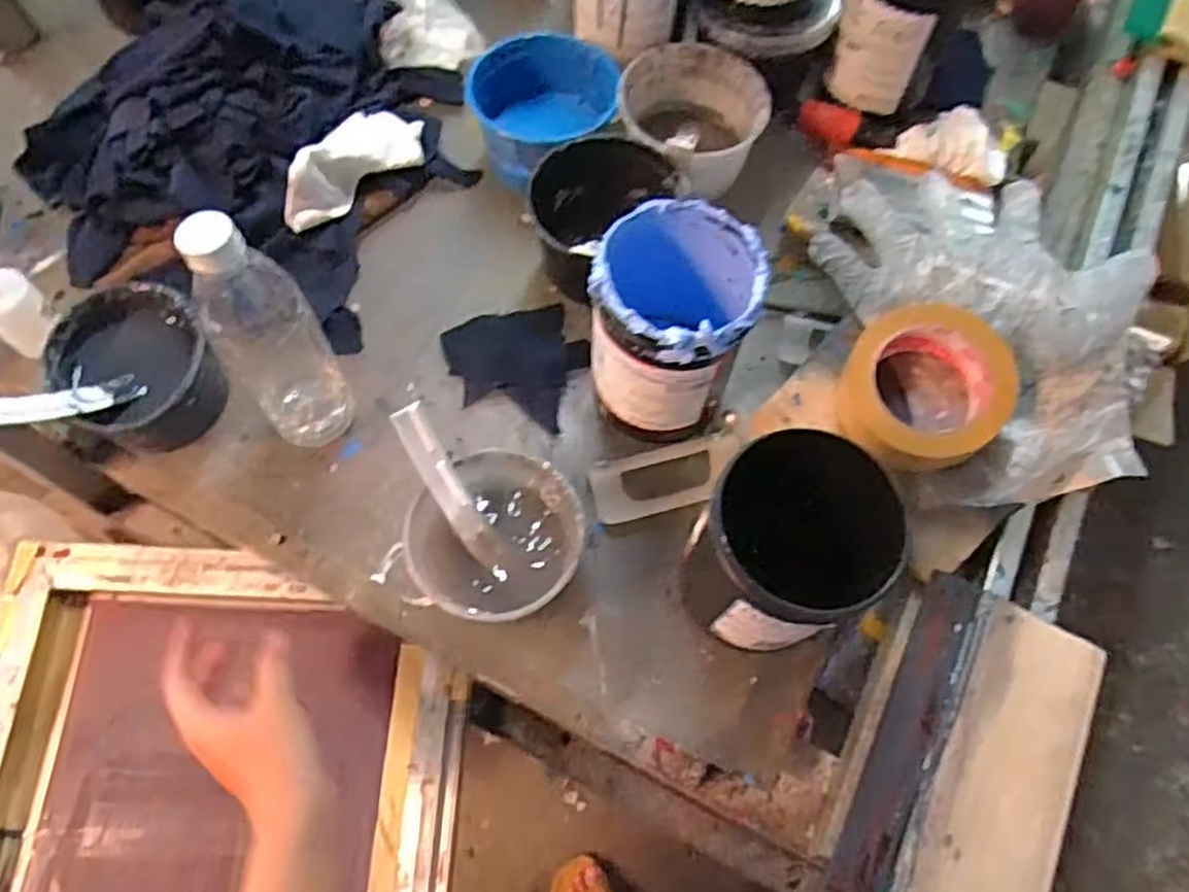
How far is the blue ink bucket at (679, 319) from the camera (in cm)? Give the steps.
Edges: (679, 198), (679, 439)
True size ≈ 17.4 cm
Size in the image = 439 - 198 = 241 px
Focal length ≈ 790 px
Distance from the camera = focal length · true size / size in the image = 790 · 17.4 / 241 = 57.0 cm
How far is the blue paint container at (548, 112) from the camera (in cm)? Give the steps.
Edges: (490, 164), (619, 64)
True size ≈ 14.5 cm
Size in the image = √((619 - 490)² + (164 - 64)²) = 163 px
Distance from the camera = focal length · true size / size in the image = 790 · 14.5 / 163 = 70.3 cm
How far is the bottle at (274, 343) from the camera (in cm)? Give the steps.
Edges: (195, 212), (328, 444)
True size ≈ 17.9 cm
Size in the image = √((328 - 195)² + (444 - 212)²) = 267 px
Distance from the camera = focal length · true size / size in the image = 790 · 17.9 / 267 = 53.0 cm
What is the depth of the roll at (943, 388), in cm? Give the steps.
Edges: (836, 385), (1020, 385)
True size ≈ 13.1 cm
Size in the image = 1020 - 836 = 184 px
Distance from the camera = focal length · true size / size in the image = 790 · 13.1 / 184 = 56.2 cm
